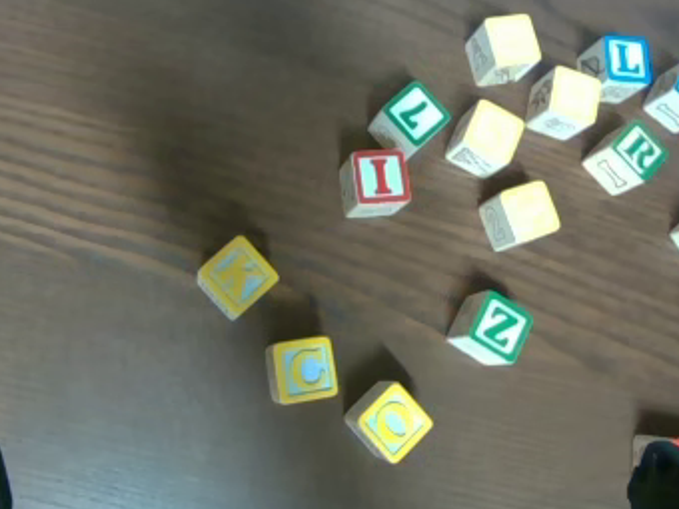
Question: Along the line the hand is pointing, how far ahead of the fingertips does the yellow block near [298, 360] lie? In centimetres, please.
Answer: Approx. 19.6 cm.

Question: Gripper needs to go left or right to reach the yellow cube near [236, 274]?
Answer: Left.

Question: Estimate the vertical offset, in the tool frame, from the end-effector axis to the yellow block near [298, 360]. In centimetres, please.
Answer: 11.8 cm down.

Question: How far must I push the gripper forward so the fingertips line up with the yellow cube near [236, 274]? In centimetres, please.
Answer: Approx. 21.6 cm.

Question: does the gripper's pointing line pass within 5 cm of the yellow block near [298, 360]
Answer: No.

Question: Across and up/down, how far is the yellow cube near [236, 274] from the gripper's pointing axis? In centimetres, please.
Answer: 3.9 cm left; 8.1 cm down.

